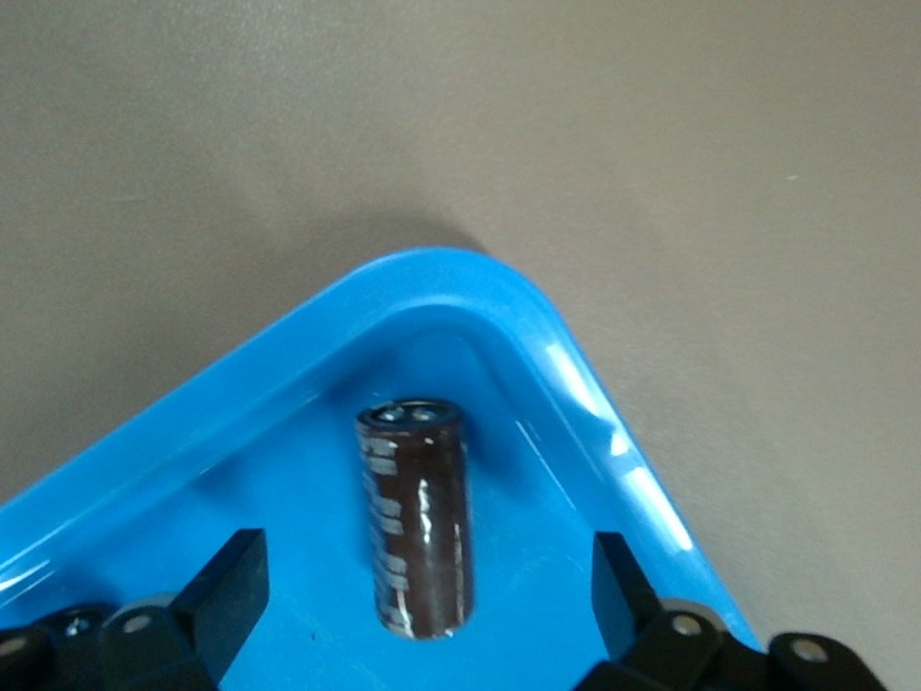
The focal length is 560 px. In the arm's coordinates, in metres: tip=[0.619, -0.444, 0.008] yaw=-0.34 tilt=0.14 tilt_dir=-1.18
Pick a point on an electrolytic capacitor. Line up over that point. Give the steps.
Electrolytic capacitor: at (418, 518)
Where the gripper would land: (430, 562)
Gap right in the picture ≈ -0.004 m
Gap up in the picture ≈ 0.022 m
Picture right, in the arm's axes = (cos(yaw), sin(yaw)) = (cos(-0.34), sin(-0.34)) = (0.943, -0.333)
Picture up, in the arm's axes = (-sin(yaw), cos(yaw)) = (0.333, 0.943)
Move = gap right * picture right + gap up * picture up = -0.004 * (0.943, -0.333) + 0.022 * (0.333, 0.943) = (0.004, 0.022) m
Goal = tip + move = (0.619, -0.444) + (0.004, 0.022) = (0.623, -0.422) m
Length of the move = sqrt(0.004^2 + 0.022^2) = 0.022 m
Lined up before moving (within 0.02 m)? 0.022 >= 0.02, so no
